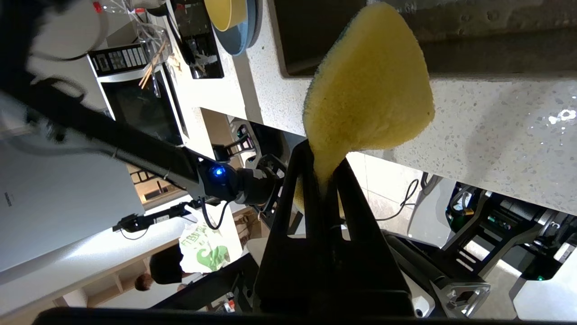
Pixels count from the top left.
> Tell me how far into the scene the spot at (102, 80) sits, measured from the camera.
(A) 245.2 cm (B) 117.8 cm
B
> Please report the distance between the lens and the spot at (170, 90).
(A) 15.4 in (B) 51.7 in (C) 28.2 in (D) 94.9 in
B
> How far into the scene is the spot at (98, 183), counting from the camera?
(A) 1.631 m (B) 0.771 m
A
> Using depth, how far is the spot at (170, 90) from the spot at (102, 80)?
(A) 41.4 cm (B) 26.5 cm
B
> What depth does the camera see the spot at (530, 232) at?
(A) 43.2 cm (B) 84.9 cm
B
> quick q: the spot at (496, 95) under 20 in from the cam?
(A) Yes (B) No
A
